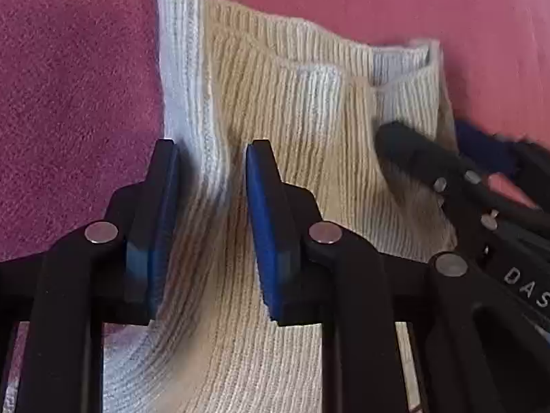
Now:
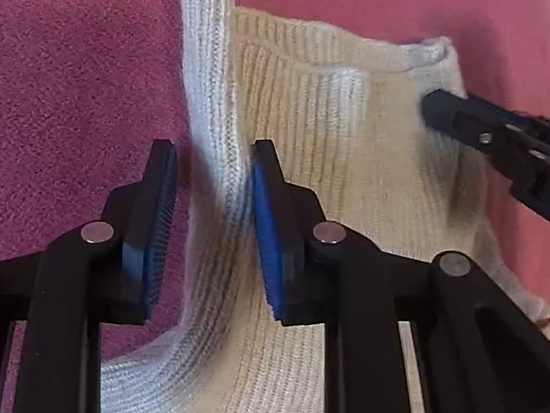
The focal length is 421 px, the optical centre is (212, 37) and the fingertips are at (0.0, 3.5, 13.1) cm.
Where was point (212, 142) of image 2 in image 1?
[190, 133]
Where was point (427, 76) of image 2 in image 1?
[409, 80]
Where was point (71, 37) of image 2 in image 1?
[54, 20]
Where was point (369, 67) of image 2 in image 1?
[349, 66]
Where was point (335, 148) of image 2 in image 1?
[312, 144]
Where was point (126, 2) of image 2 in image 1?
out of view
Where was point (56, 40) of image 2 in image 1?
[39, 23]
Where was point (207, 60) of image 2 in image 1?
[183, 52]
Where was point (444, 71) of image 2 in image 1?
[426, 77]
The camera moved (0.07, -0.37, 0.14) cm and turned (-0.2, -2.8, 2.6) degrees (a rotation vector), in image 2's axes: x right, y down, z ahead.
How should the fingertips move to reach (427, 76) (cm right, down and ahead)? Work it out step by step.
In image 1: (409, 80)
Lens distortion: too large to triangulate
Depth ≈ 19.8 cm
Right of the camera ≈ 11.2 cm
Down from the camera ≈ 2.0 cm
From the fingertips = (right, down, depth) - fingertips = (11.2, 2.0, 19.8) - (0.0, 3.5, 13.1) = (11.2, -1.5, 6.7) cm
Between the fingers? no
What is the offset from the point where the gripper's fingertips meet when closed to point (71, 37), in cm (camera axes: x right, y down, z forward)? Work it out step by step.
In image 1: (54, 20)
Lens distortion: small
Without the rotation = (54, 20) rotated by (0.2, 2.8, -2.6) degrees = (76, 25)
Disparity in y = 25 - 37 = -12 px
Pixels from centre = 25 - 37 = -12 px
Depth = (focal length × move down - pixels from centre × move ahead) / disparity = (421 × (-0.37) - (-12) × 0.14) / (-12) = (-155.77 - (-1.68)) / (-12) = -154.09 / (-12) = 12.8 cm
Right of the camera ≈ -4.5 cm
Down from the camera ≈ 0.0 cm
From the fingertips = (right, down, depth) - fingertips = (-4.5, 0.0, 12.8) - (0.0, 3.5, 13.1) = (-4.5, -3.5, -0.3) cm
Between the fingers? no
